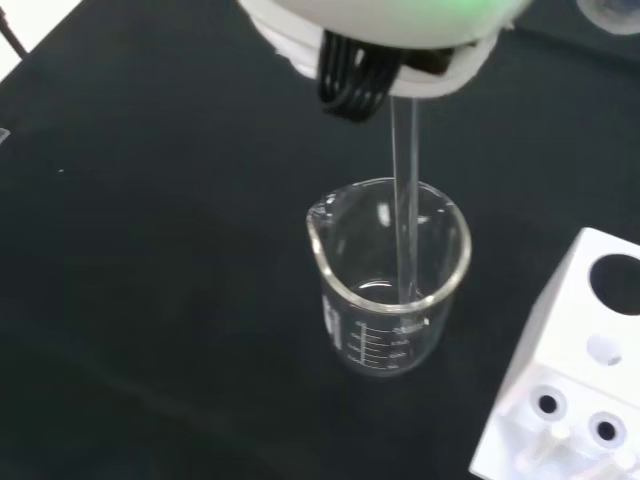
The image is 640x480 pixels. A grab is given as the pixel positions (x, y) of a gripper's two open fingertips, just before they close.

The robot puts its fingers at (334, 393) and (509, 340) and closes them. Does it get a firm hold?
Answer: No

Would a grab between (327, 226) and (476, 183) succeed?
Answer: No

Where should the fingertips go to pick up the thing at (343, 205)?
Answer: [[291, 261], [479, 278]]

